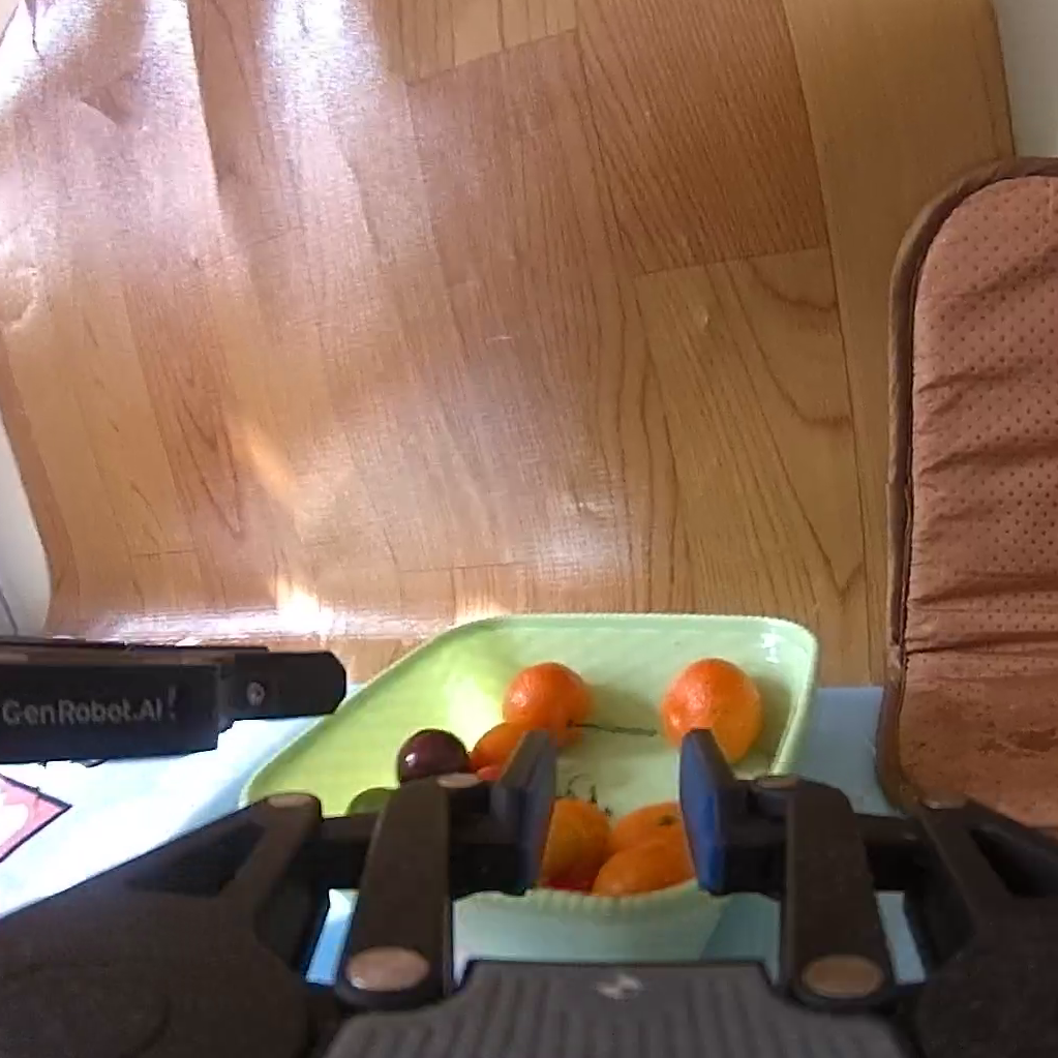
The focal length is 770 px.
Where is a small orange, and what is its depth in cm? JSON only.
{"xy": [715, 698], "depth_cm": 28.5}
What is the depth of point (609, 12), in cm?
27.4
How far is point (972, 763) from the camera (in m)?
0.26
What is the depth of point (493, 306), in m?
0.36
